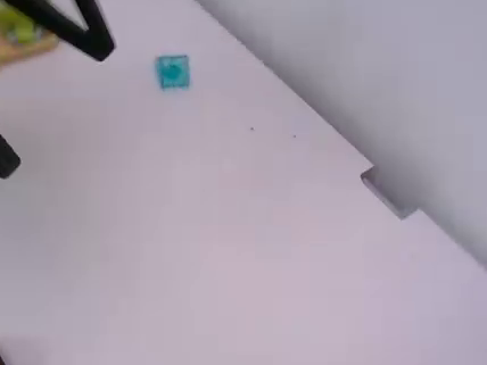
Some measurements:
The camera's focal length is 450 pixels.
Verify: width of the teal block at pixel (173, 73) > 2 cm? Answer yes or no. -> yes
